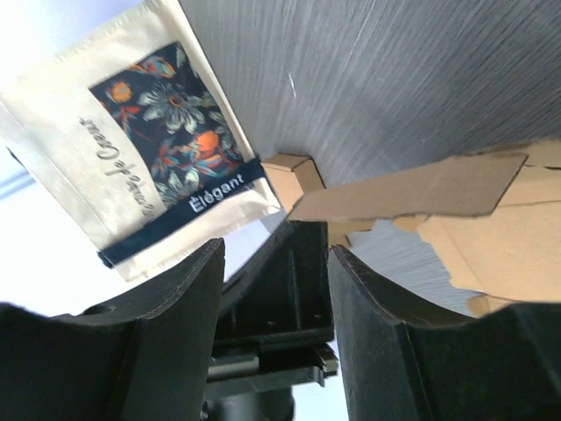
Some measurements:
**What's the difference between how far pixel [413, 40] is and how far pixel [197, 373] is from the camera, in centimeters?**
9.7

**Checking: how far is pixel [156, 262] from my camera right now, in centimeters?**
50.0

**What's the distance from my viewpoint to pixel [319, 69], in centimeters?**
28.1

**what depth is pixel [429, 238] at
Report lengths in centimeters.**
28.6

